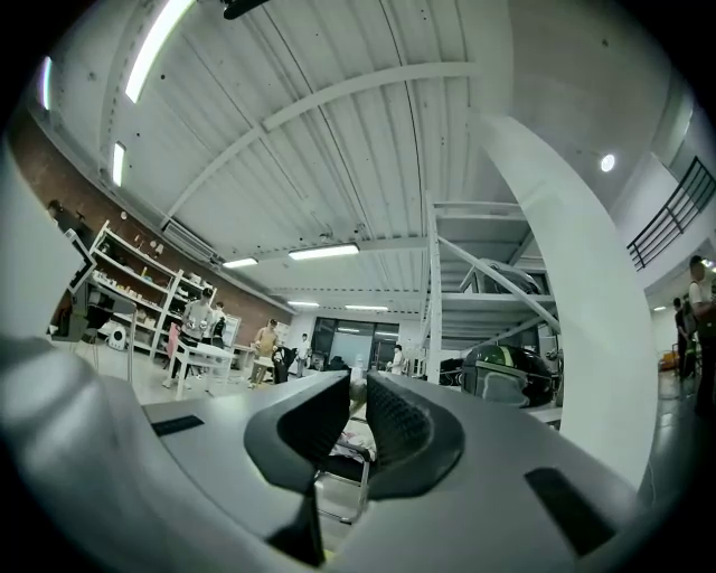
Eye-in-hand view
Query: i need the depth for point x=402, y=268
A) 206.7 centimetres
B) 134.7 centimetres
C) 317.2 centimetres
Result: C
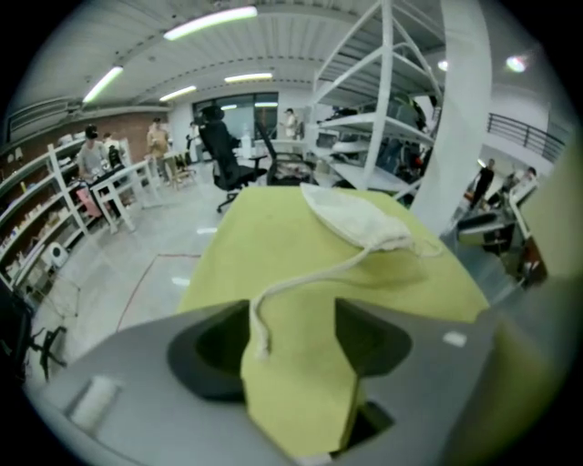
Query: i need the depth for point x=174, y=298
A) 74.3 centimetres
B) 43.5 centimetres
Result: A
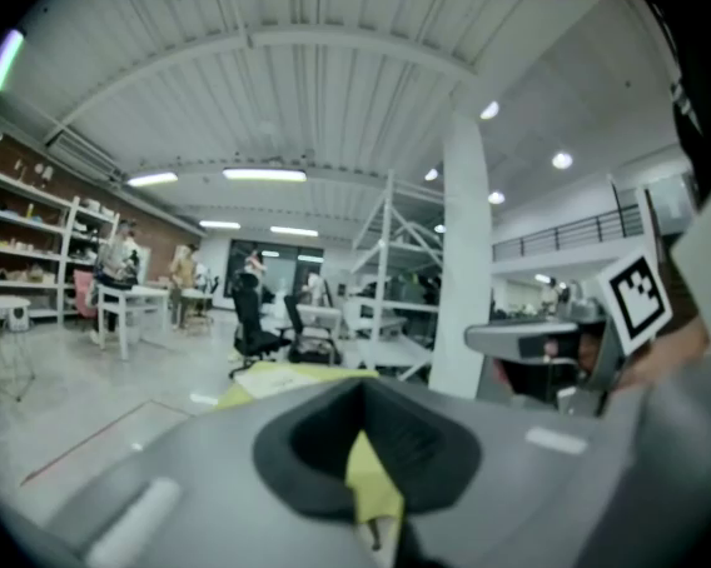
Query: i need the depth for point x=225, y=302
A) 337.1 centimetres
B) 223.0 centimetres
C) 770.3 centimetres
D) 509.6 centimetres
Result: D
